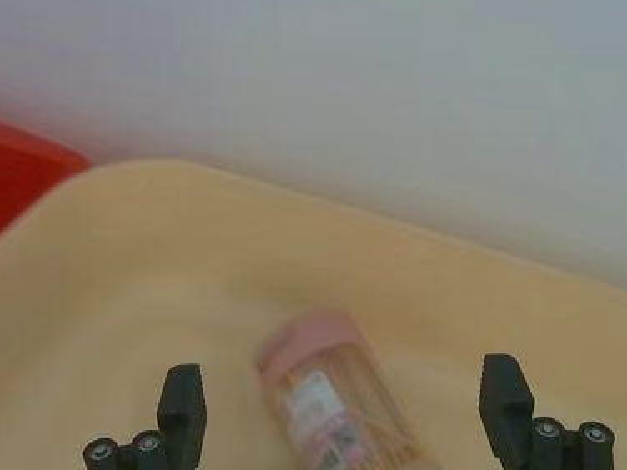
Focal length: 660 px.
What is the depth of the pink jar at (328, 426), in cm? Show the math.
Physical span ≈ 4.6 cm
Edges: (290, 449), (390, 391)
Apparent span = √((390 - 290)² + (449 - 391)²) = 116 px
Distance from the camera = focal length × physical span / apparent span = 660 × 4.6 / 116 = 26.2 cm
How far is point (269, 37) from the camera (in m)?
0.283
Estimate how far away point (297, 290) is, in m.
0.313
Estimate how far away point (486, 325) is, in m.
0.290
